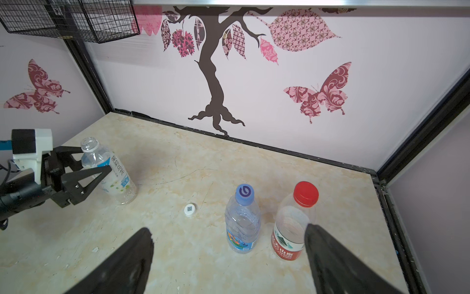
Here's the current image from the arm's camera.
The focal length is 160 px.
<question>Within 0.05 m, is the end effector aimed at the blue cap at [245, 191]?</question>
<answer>no</answer>
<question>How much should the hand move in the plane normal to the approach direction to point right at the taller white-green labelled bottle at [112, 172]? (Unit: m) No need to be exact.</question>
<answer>left: 0.28 m, then down: 0.15 m</answer>
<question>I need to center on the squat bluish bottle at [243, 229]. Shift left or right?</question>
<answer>right</answer>
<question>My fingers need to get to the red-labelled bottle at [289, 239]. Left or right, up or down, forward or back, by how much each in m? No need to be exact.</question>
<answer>right: 0.10 m, then down: 0.18 m, then forward: 0.12 m</answer>
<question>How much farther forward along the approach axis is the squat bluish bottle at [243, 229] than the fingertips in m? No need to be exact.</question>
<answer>0.14 m</answer>
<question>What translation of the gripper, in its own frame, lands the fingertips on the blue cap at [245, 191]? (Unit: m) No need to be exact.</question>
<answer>right: 0.02 m, then down: 0.10 m, then forward: 0.15 m</answer>
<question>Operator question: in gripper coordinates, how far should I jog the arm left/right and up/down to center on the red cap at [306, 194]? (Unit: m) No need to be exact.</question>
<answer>right: 0.11 m, then down: 0.08 m</answer>
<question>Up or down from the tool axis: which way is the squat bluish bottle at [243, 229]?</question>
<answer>down</answer>
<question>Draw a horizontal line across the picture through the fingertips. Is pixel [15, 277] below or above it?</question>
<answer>below</answer>
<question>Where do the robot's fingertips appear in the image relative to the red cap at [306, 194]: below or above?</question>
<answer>below</answer>
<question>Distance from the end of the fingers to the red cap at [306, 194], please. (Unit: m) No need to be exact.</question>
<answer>0.18 m</answer>
